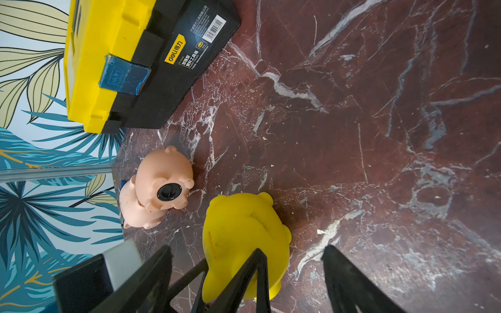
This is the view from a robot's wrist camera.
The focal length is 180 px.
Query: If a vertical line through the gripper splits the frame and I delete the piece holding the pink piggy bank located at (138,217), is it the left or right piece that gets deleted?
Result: left
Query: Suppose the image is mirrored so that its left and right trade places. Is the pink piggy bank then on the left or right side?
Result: right
